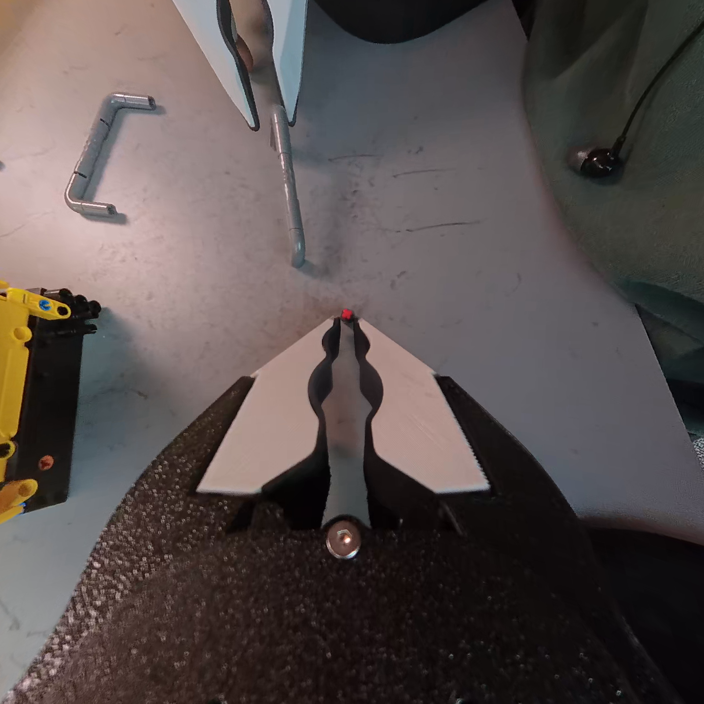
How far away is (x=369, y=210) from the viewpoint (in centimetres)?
17.4

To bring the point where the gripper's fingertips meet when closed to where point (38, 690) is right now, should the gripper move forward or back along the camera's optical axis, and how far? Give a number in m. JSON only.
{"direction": "back", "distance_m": 0.113}

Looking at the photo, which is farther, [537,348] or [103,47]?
[103,47]

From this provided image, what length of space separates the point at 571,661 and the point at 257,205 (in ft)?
0.683

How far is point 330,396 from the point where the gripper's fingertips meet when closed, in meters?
0.039

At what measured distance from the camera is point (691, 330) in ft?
0.458

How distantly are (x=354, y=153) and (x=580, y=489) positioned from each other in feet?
0.719

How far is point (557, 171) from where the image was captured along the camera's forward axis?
16.4 cm

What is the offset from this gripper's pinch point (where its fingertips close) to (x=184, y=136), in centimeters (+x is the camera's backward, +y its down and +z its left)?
(-3.7, -12.4, 10.8)

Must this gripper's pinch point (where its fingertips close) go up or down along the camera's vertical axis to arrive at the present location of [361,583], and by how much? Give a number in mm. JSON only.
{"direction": "down", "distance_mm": 51}

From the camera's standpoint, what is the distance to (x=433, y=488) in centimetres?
6.4

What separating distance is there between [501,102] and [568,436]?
201 millimetres

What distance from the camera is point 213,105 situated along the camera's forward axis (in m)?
0.193

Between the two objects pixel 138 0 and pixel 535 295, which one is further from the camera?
pixel 138 0

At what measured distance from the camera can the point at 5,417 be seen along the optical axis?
0.392ft

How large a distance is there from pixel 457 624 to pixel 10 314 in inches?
7.40

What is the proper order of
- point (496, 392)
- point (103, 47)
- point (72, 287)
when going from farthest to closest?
1. point (103, 47)
2. point (72, 287)
3. point (496, 392)

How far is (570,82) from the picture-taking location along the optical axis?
0.514ft

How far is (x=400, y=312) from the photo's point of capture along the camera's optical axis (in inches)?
6.33

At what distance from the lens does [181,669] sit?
0.127 ft

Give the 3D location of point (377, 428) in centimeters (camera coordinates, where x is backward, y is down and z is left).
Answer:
(-7.8, 2.0, -0.7)

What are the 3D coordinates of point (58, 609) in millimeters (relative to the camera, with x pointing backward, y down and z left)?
(-139, 121, 137)

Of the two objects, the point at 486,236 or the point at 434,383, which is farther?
the point at 486,236

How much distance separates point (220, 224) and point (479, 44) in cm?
20.5

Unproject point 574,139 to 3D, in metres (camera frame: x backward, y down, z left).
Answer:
(-0.154, -0.111, -0.116)

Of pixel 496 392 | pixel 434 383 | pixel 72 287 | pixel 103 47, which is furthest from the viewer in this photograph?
pixel 103 47
